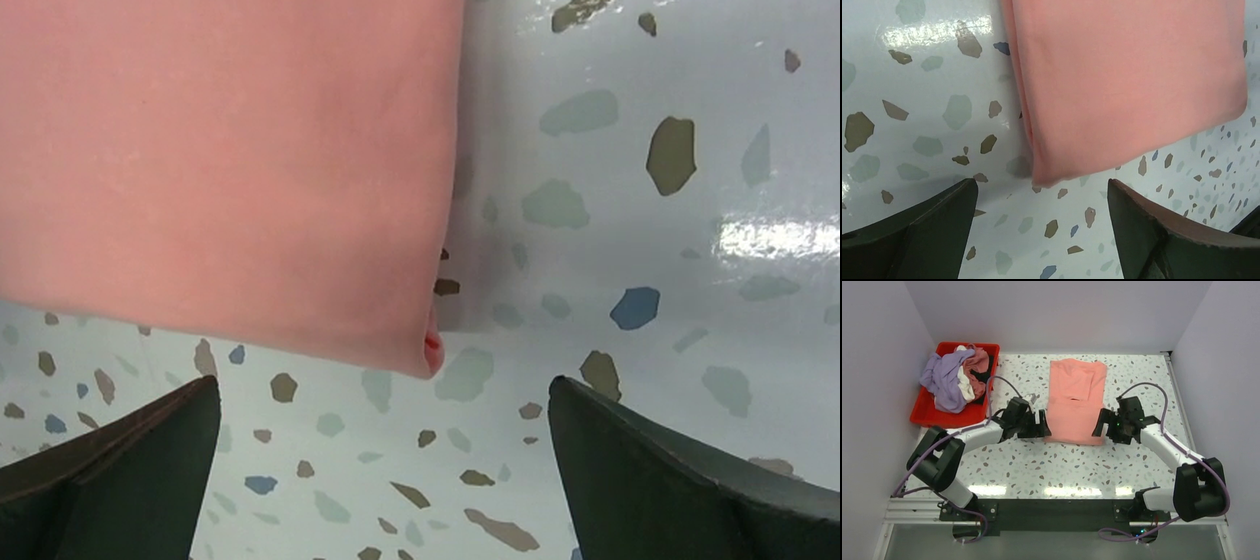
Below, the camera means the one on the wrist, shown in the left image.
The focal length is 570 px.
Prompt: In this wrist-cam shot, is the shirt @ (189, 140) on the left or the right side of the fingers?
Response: Left, no doubt.

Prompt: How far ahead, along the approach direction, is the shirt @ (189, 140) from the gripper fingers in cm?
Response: 7.7 cm.

